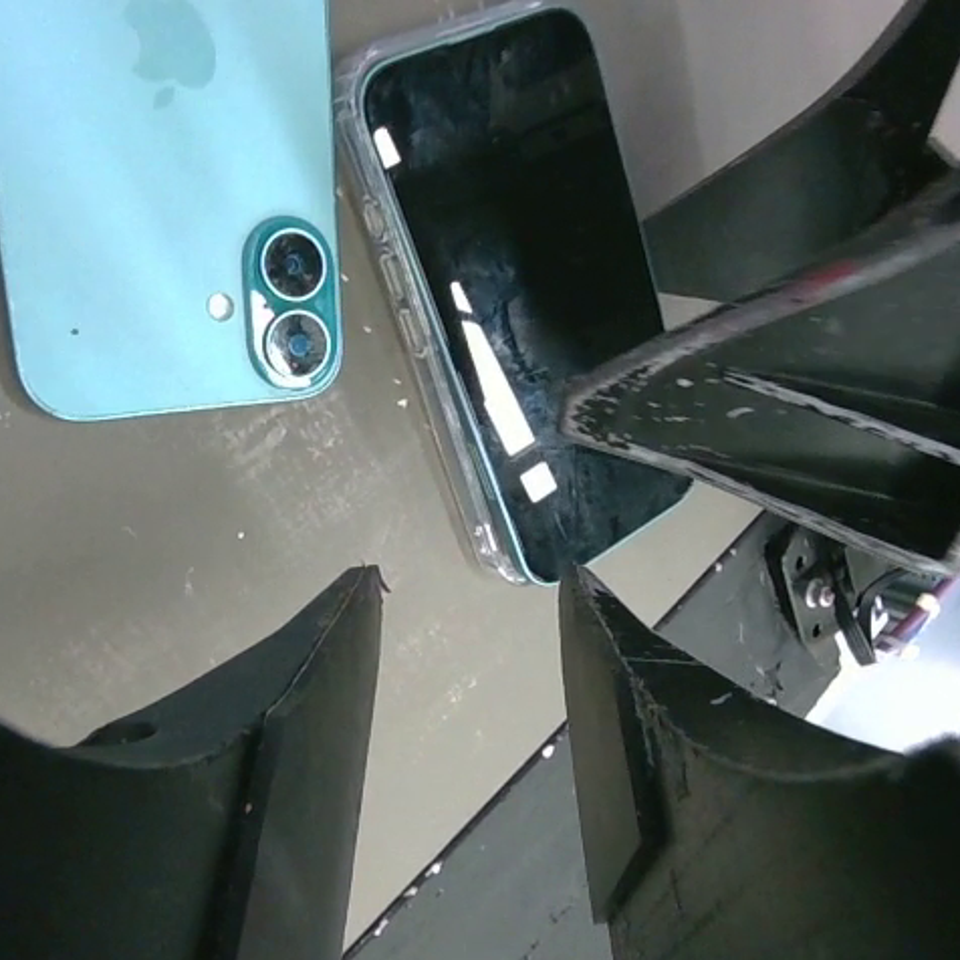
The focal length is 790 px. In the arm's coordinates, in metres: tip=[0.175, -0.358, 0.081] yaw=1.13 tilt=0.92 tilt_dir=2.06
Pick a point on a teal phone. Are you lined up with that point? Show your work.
Teal phone: pixel (158, 156)
Spot straight below the gripper: (308, 524)
Offset right in the picture ≈ -0.034 m
Offset up in the picture ≈ 0.084 m
Picture right, in the arm's axes = (cos(yaw), sin(yaw)) = (cos(1.13), sin(1.13)) = (0.427, 0.904)
Picture up, in the arm's axes = (-sin(yaw), cos(yaw)) = (-0.904, 0.427)
Move = offset right × picture right + offset up × picture up = -0.034 × (0.427, 0.904) + 0.084 × (-0.904, 0.427) = (-0.090, 0.005) m
New position = tip + move = (0.175, -0.358) + (-0.090, 0.005) = (0.085, -0.353) m
Distance to move = √((-0.090)² + 0.005²) = 0.090 m
Lined up (within 0.02 m)? 0.090 ≥ 0.02, so no
